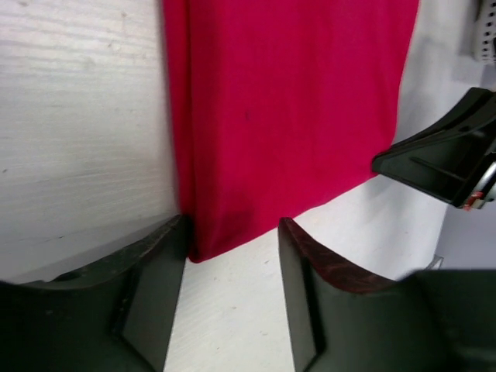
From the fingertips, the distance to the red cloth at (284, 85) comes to 8 cm.
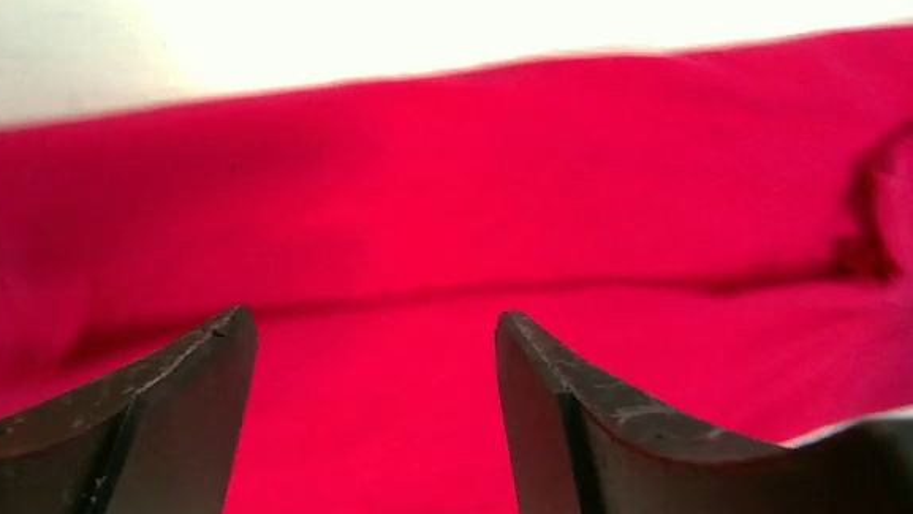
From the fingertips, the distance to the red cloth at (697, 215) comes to 19 cm.
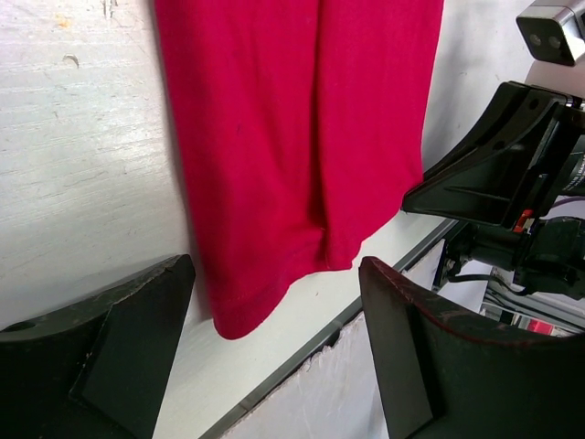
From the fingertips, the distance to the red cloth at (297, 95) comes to 8 cm.
